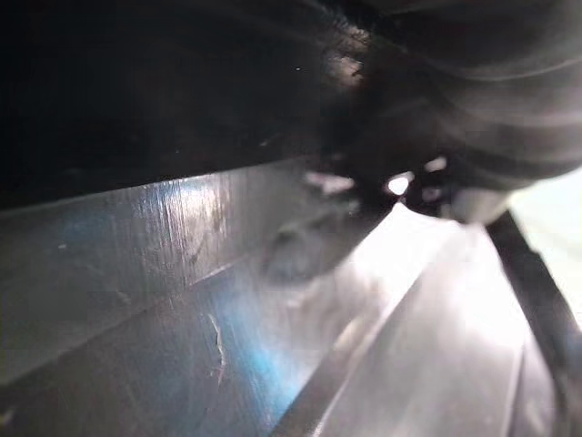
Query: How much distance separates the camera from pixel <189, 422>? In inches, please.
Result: 2.6
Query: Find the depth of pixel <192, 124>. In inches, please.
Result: 2.6
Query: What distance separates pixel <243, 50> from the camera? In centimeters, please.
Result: 6.0
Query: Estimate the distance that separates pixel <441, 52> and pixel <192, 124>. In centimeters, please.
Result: 5.9
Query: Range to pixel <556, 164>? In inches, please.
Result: 2.9
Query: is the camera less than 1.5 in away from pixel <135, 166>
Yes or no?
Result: No
